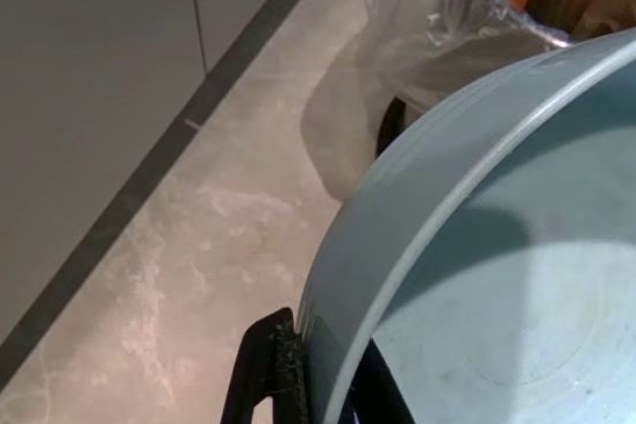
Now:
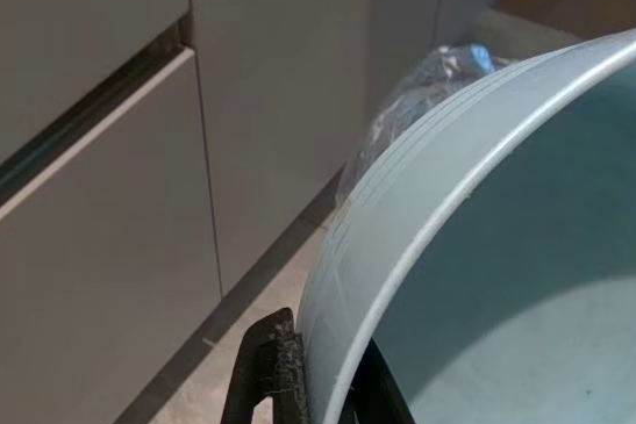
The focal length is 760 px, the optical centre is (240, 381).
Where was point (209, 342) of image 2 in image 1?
[194, 124]
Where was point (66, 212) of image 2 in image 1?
out of view
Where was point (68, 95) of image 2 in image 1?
out of view
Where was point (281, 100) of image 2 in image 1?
out of view
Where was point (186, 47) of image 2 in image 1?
out of view
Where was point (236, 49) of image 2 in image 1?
out of view
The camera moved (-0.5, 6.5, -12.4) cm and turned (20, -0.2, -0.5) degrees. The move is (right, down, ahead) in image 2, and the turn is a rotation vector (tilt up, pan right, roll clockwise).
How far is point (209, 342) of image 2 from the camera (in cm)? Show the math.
Match in image 1: (194, 124)
Lens distortion: small
With the camera's turn undone = (194, 124) rotated by (-20, 0.2, 0.5) degrees = (200, 398)
Parallax in y = 398 - 342 = 56 px
Pixels from centre = 398 - 381 = 17 px
Depth = (focal length * move down - pixels from centre * move ahead) / parallax = (760 * 6.5 - 17 * (-12.4)) / 56 = (4940 - (-210.8)) / 56 = 5150.8 / 56 = 92.0 cm
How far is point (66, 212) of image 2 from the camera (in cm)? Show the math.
Match in image 1: out of view, so can't triangulate
Depth by eye: about 54.2 cm
